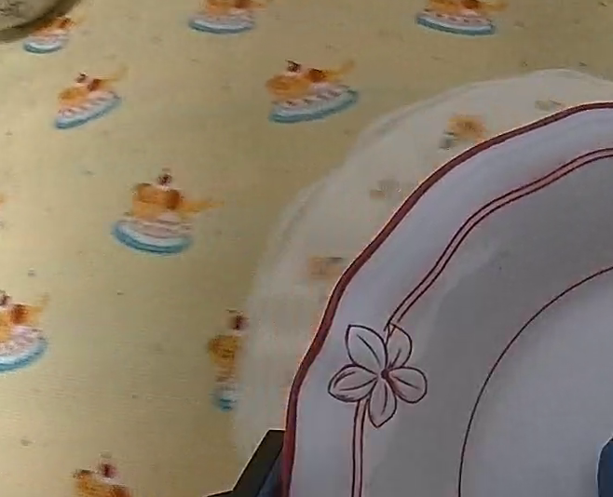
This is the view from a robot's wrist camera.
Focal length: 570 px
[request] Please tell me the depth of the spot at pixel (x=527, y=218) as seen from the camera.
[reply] about 0.116 metres
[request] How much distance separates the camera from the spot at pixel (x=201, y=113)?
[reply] about 0.248 metres
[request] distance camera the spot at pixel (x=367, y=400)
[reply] about 0.106 metres
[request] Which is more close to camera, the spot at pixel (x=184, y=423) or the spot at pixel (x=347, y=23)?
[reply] the spot at pixel (x=184, y=423)
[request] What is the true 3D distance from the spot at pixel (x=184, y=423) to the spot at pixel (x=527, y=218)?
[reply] about 0.136 metres
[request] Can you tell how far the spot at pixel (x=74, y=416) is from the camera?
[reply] about 0.202 metres
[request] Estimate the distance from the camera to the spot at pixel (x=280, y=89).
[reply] about 0.245 metres
